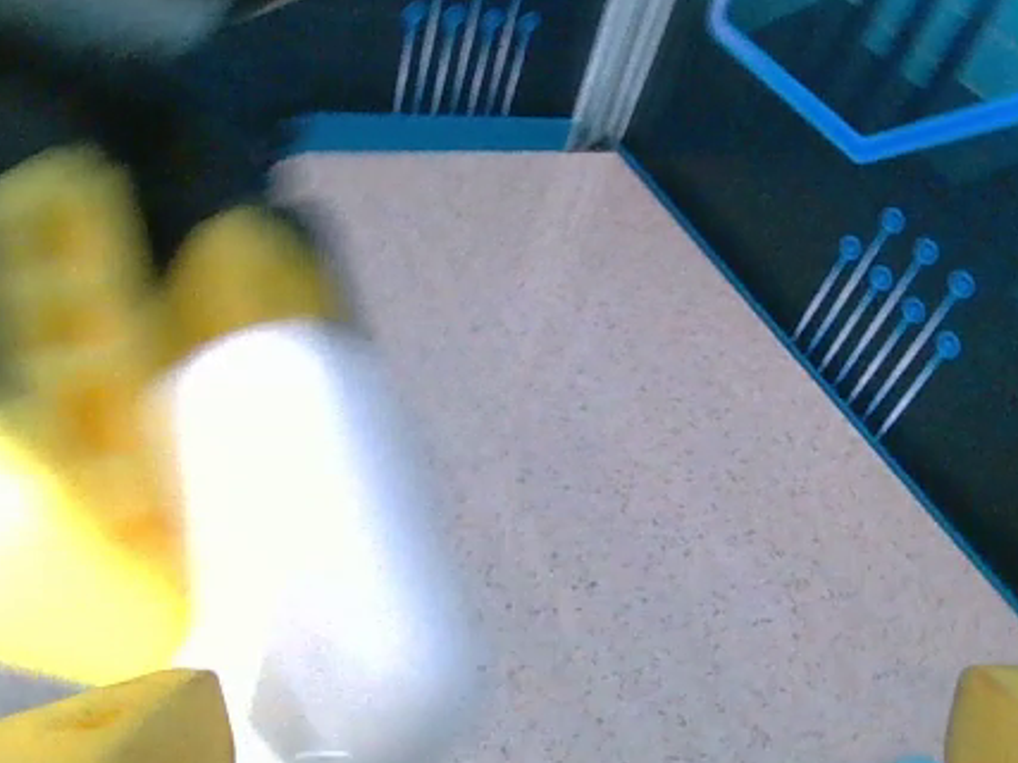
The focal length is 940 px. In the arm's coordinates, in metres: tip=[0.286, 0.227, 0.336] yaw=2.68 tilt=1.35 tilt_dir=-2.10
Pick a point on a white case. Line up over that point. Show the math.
White case: at (301, 551)
Where the gripper would land: below the picture
Offset right in the picture ≈ -0.032 m
Offset up in the picture ≈ 0.019 m
Picture right, in the arm's axes = (cos(yaw), sin(yaw)) = (cos(2.68), sin(2.68)) = (-0.895, 0.445)
Picture up, in the arm's axes = (-sin(yaw), cos(yaw)) = (-0.445, -0.895)
Move = offset right * picture right + offset up * picture up = -0.032 * (-0.895, 0.445) + 0.019 * (-0.445, -0.895) = (0.020, -0.031) m
Target = tip + move = (0.286, 0.227) + (0.020, -0.031) = (0.306, 0.196) m
Distance to move = sqrt(0.020^2 + (-0.031)^2) = 0.037 m
Lined up to begin with (within 0.02 m)? 0.037 >= 0.02, so no
